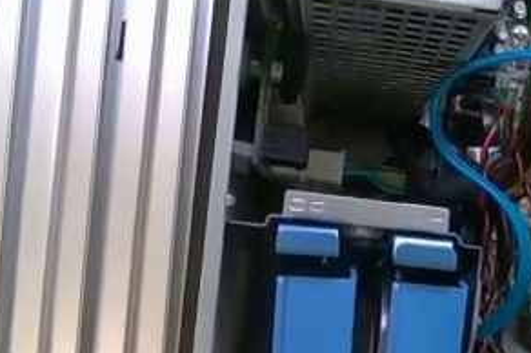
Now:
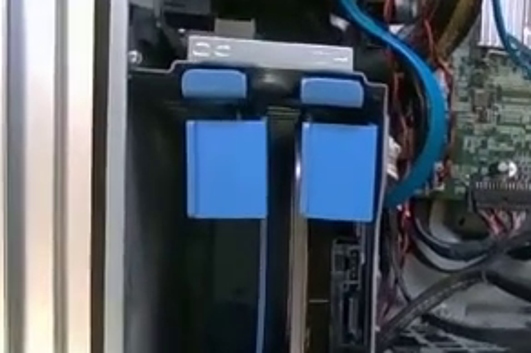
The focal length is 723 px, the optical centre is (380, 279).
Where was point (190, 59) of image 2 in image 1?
[284, 213]
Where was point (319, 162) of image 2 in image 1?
[406, 323]
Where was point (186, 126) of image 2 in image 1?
[276, 279]
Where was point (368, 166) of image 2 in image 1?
[456, 328]
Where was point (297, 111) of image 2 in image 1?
[387, 264]
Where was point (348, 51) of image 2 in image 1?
[444, 212]
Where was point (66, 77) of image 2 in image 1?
[151, 173]
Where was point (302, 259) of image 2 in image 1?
out of view
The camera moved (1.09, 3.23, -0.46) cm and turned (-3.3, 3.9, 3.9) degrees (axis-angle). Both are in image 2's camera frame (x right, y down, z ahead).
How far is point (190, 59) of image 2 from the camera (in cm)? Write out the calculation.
In image 1: (284, 213)
Lens distortion: small
Without the rotation = (284, 213) rotated by (3.3, -3.9, -3.9) degrees = (227, 178)
Shift in y = 178 - 59 = 119 px
Pixels from centre = 178 - 279 = -101 px
Depth = (focal length * move down - pixels from centre * move ahead) / shift = (723 * 3.23 - (-101) * (-0.46)) / 119 = (2335.29 - 46.46) / 119 = 2288.83 / 119 = 19.2 cm
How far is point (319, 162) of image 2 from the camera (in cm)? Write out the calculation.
In image 1: (406, 323)
Lens distortion: small
Without the rotation = (406, 323) rotated by (3.3, -3.9, -3.9) degrees = (358, 281)
Shift in y = 281 - 162 = 119 px
Pixels from centre = 281 - 279 = 2 px
Depth = (focal length * move down - pixels from centre * move ahead) / shift = (723 * 3.23 - 2 * (-0.46)) / 119 = (2335.29 - (-0.92)) / 119 = 2336.21 / 119 = 19.6 cm
